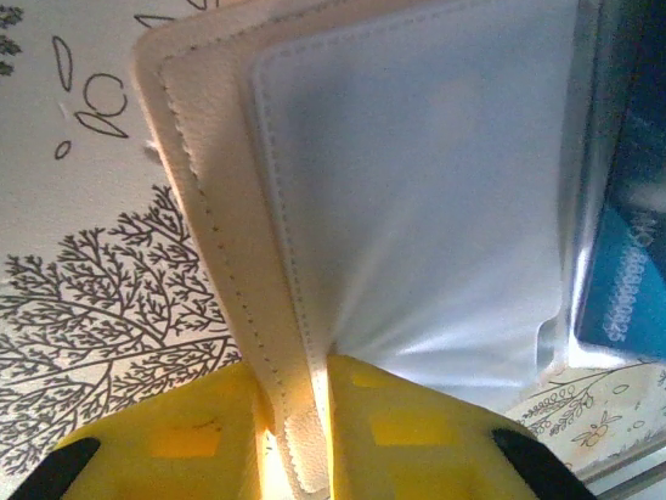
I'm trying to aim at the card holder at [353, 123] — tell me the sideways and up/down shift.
right by 1cm, up by 5cm
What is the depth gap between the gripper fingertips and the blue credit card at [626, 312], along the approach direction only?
1cm
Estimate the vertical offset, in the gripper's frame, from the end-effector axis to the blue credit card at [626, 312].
up by 1cm
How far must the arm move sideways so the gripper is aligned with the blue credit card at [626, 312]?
right by 7cm
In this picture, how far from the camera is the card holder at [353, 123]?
7cm
